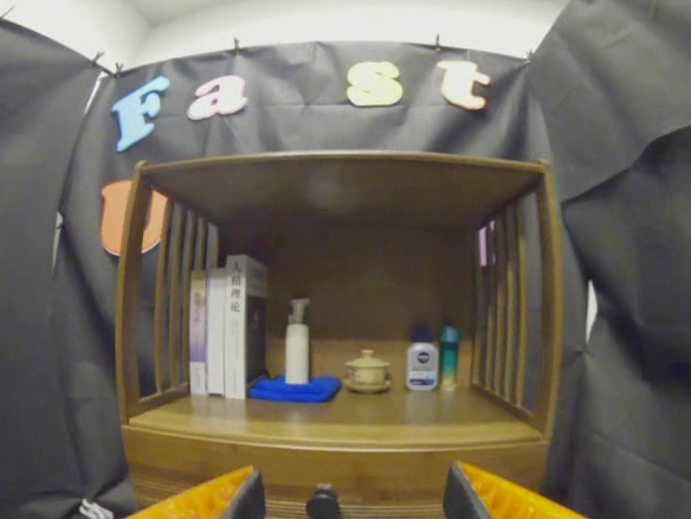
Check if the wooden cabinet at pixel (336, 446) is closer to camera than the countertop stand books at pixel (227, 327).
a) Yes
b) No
a
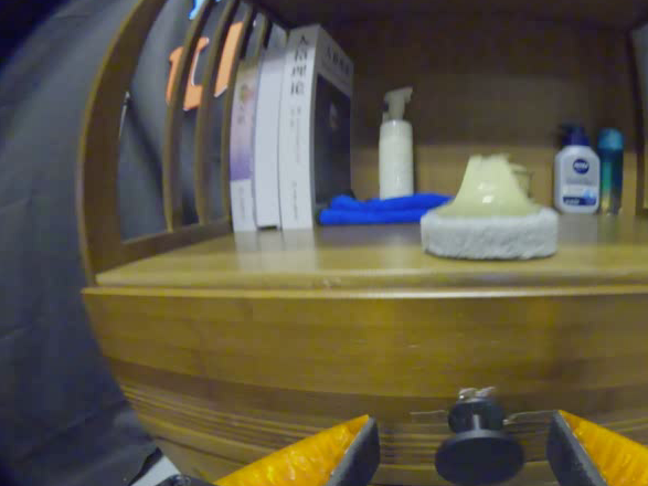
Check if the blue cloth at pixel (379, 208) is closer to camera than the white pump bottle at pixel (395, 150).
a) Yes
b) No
a
